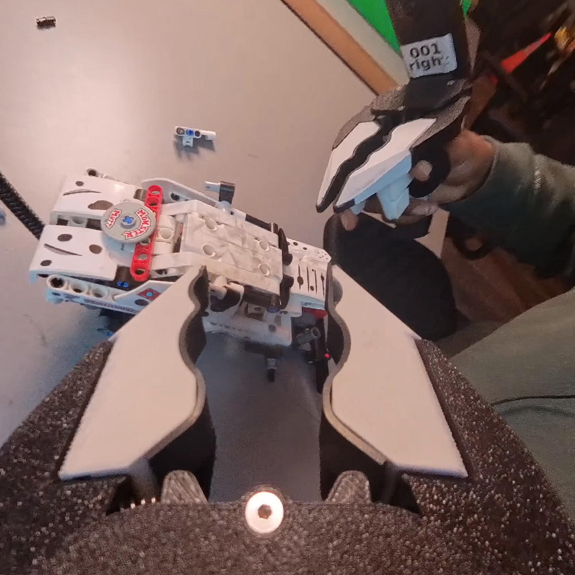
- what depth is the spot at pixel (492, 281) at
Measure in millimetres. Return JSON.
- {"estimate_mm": 2220}
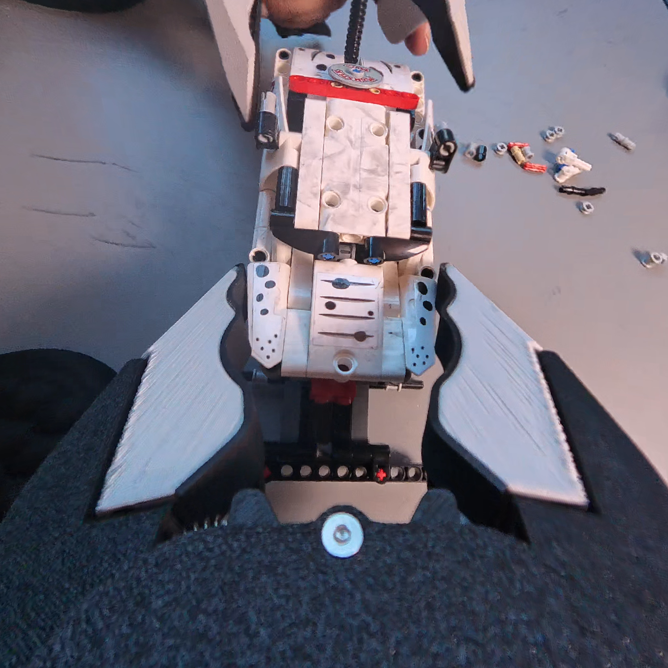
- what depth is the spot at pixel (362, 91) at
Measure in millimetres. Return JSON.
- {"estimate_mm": 142}
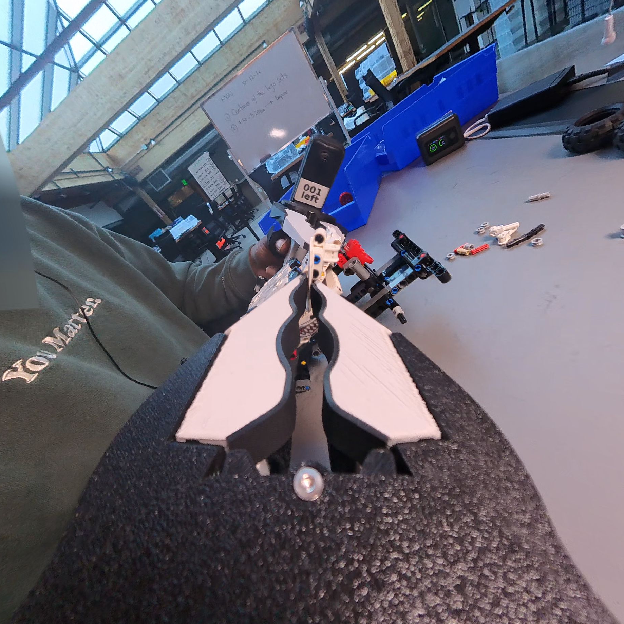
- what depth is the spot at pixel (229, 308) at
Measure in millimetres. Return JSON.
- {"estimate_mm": 470}
